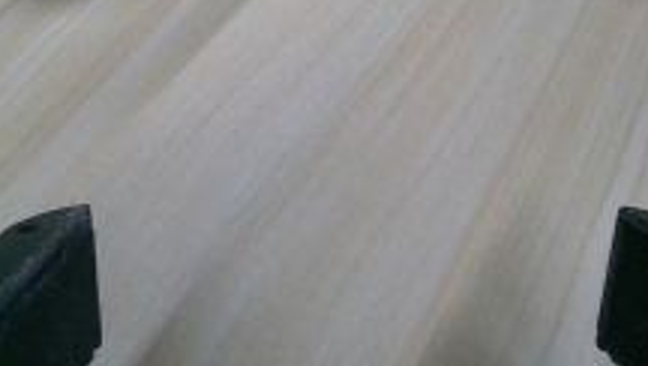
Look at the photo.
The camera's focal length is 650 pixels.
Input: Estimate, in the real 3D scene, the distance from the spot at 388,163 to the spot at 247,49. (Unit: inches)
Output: 1.7 inches
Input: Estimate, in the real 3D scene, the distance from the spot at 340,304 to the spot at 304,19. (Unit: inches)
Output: 2.8 inches
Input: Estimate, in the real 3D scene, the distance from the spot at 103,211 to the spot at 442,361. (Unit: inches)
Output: 2.8 inches
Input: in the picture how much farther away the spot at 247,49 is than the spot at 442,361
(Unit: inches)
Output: 1.2 inches
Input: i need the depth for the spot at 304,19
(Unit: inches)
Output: 6.1 inches
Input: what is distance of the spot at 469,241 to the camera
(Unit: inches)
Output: 5.2 inches
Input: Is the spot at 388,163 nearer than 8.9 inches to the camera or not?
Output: yes
